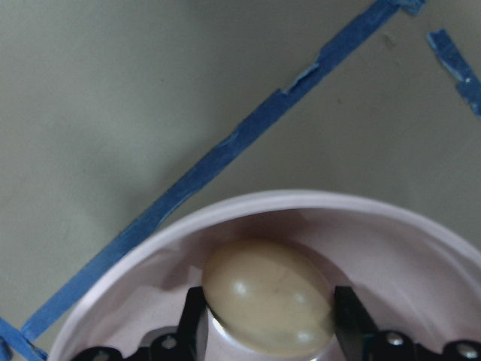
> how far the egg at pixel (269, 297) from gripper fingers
Around 34 millimetres, I'd say.
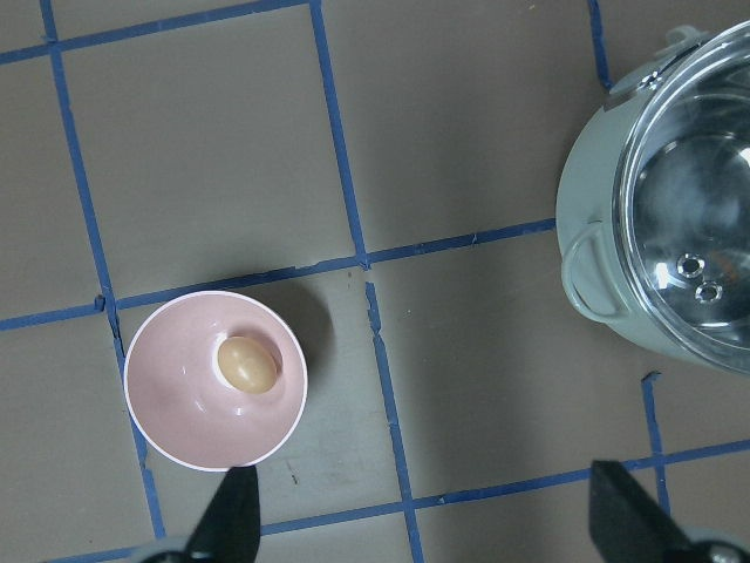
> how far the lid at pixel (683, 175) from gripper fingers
Around 404 millimetres, I'd say.
